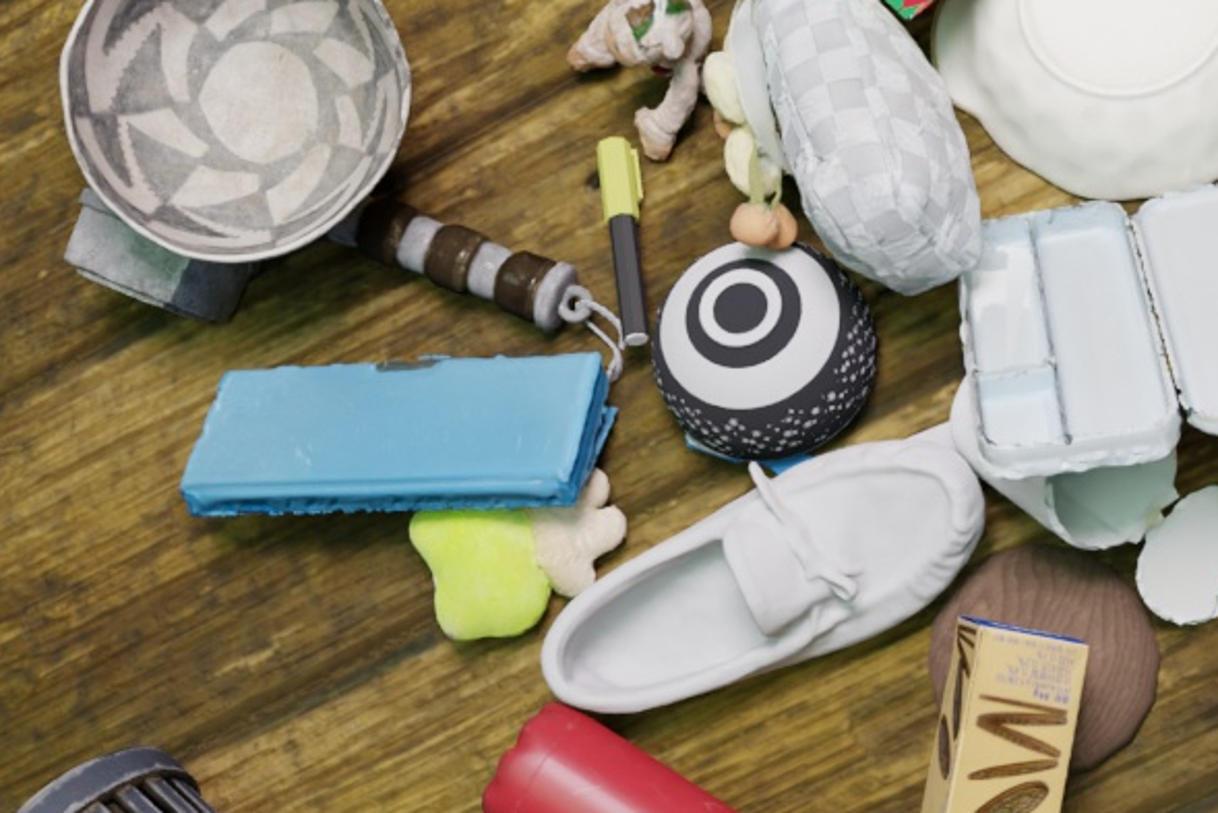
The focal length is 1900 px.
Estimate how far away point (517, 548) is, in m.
1.00
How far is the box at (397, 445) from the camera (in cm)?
103.6
